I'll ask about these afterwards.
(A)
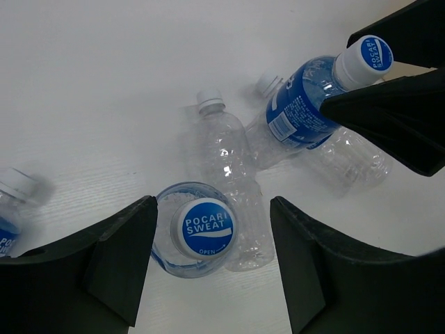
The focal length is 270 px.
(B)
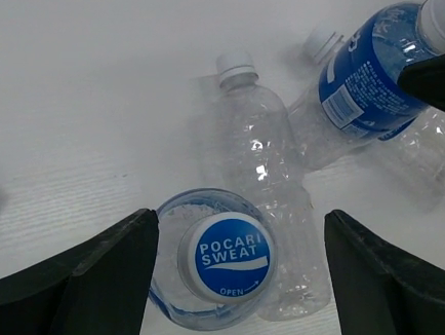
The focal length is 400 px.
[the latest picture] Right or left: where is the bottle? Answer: right
